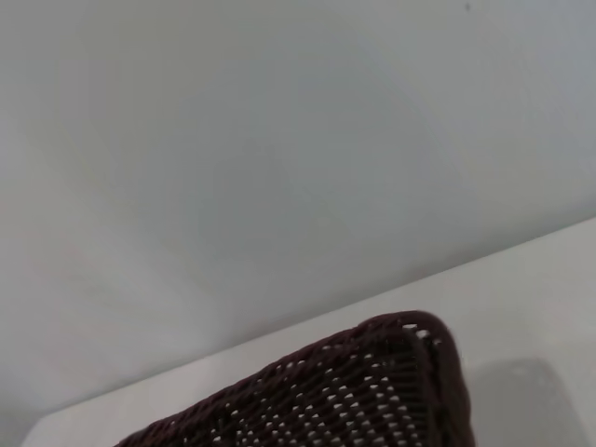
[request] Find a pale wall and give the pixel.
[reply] <280, 140>
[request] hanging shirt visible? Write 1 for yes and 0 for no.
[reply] 0
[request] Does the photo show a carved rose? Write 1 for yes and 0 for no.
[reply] 0
